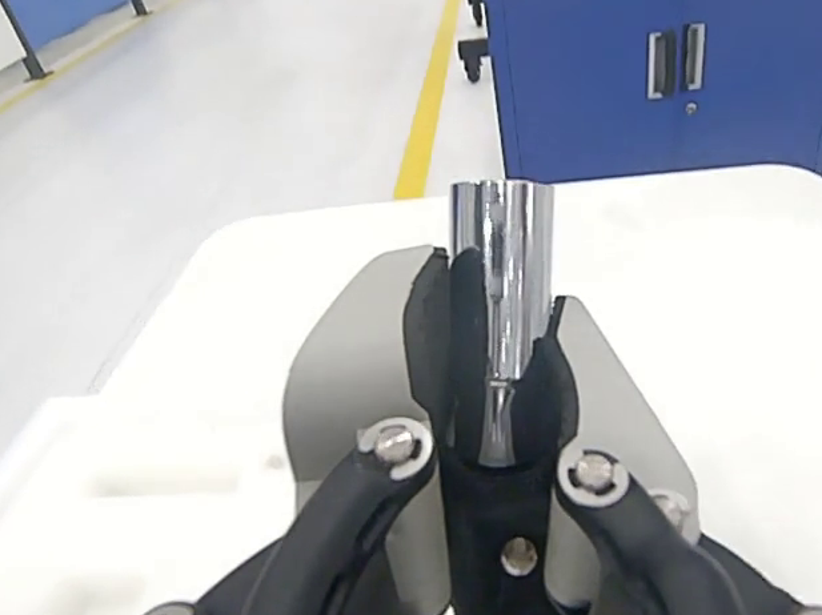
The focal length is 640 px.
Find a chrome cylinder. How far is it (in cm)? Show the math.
Pixel: (500, 222)
Opposite edges: (500, 181), (500, 466)
Size in the image = 466 - 181 = 285 px
True size: about 5.0 cm
Distance = focal length * true size / size in the image = 640 * 5.0 / 285 = 11.2 cm
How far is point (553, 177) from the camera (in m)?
1.223
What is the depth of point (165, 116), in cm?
290.2
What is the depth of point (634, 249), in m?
0.531
